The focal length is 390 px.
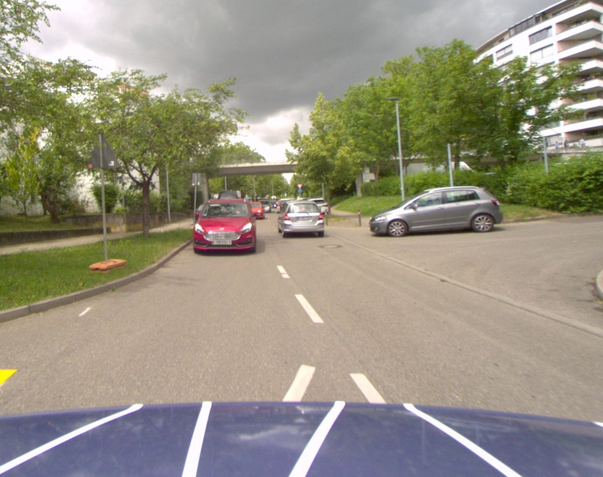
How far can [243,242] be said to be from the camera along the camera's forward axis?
37.5ft

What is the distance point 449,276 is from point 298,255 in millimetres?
4678

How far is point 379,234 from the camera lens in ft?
50.1

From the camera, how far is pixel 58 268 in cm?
872

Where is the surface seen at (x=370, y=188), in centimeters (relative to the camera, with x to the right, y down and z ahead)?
(583, -471, 3878)

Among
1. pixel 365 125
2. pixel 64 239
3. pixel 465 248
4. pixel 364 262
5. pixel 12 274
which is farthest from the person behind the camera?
pixel 365 125

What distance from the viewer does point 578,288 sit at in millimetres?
7917

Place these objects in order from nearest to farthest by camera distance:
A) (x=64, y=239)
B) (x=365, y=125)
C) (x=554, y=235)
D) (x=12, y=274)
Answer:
(x=12, y=274), (x=554, y=235), (x=64, y=239), (x=365, y=125)

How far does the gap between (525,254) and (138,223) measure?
17.0 meters

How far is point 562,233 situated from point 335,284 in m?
9.68

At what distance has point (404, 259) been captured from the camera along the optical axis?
11508 mm

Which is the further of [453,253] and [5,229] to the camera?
[5,229]

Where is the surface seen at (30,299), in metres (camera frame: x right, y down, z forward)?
(-4.42, 1.03, 5.67)

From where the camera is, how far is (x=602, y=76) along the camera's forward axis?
67728 mm

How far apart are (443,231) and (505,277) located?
19.9 ft

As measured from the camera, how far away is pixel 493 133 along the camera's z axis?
19408mm

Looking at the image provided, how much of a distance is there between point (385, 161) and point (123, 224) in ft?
73.1

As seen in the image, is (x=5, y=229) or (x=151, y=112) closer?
(x=151, y=112)

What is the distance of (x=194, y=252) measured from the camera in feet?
37.0

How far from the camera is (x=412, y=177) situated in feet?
112

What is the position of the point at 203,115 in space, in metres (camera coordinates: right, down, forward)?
(-3.64, -4.53, 13.74)

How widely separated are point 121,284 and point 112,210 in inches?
618
